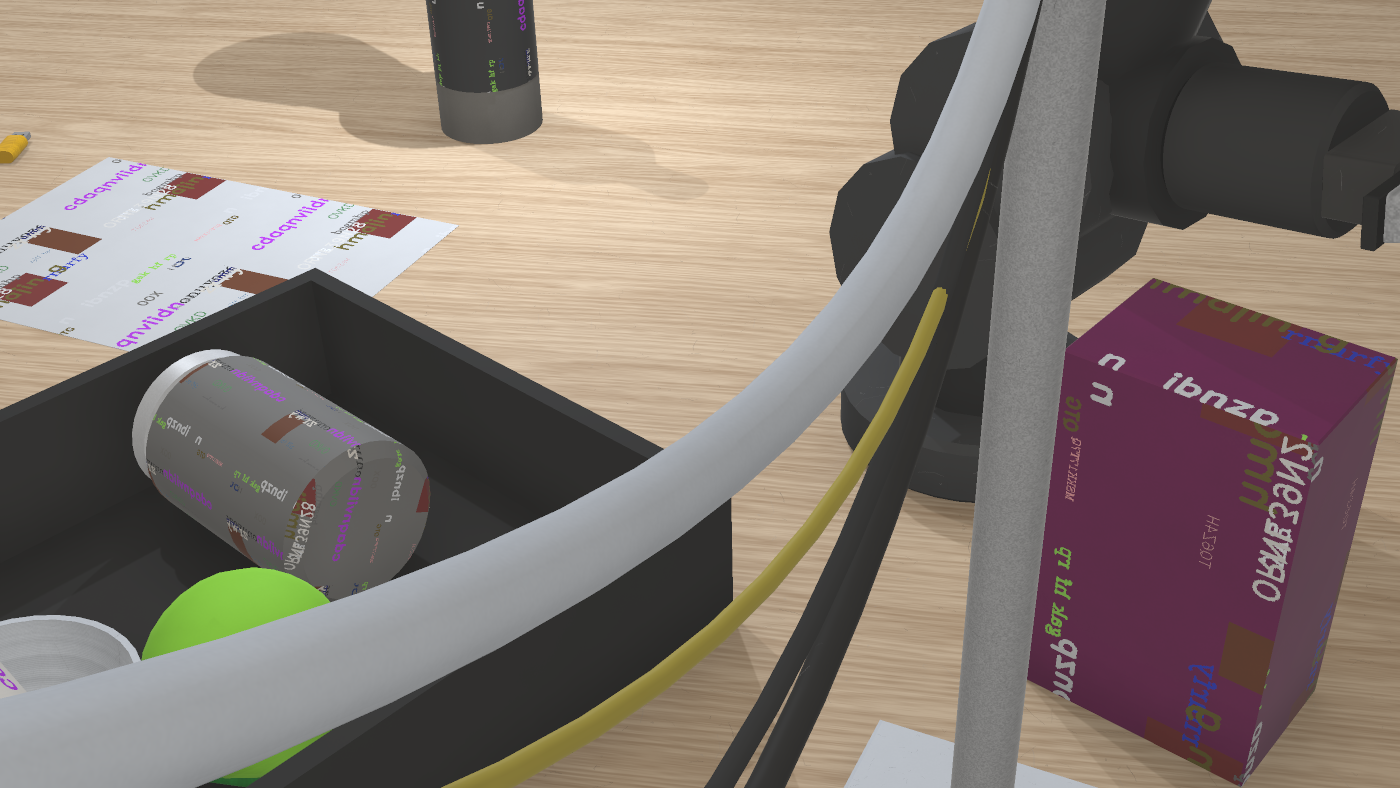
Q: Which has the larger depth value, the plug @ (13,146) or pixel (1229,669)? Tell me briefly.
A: It would be the plug @ (13,146).
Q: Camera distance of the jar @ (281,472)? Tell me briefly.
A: Close to 70.7 centimetres.
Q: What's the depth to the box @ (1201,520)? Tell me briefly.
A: That's 59.7 centimetres.
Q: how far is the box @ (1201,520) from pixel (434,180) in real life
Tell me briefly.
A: 67.7 centimetres
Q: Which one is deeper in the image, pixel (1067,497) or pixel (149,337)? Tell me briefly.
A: Pixel (149,337) is farther.
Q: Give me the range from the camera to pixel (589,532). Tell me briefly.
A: Approximately 21.4 centimetres.
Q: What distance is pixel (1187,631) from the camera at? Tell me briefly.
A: Its depth is about 62.4 centimetres.
